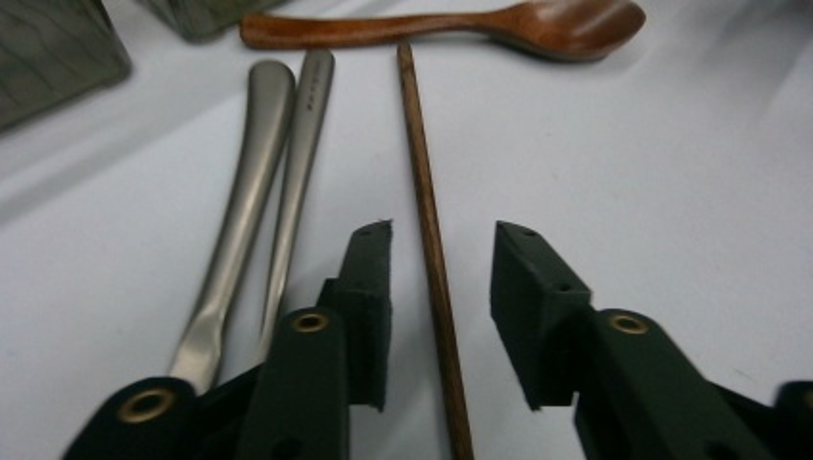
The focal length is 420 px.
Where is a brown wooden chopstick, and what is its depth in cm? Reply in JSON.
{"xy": [418, 152], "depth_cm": 15.7}
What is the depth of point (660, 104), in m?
0.192
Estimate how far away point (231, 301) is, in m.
0.121
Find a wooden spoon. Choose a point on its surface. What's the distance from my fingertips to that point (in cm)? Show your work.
Where the fingertips would meet: at (441, 257), depth ≈ 11.4 cm
Wooden spoon: at (562, 29), depth ≈ 18.6 cm
Ahead = object depth - fingertip depth = 18.6 - 11.4 = 7.2 cm
Right of the fingertips ≈ 6.1 cm
Down from the fingertips ≈ -9.7 cm
Straight-line distance = √(ahead² + right² + down²) = √(7.2² + 6.1² + (-9.7)²) = 13.5 cm
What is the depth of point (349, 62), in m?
0.180
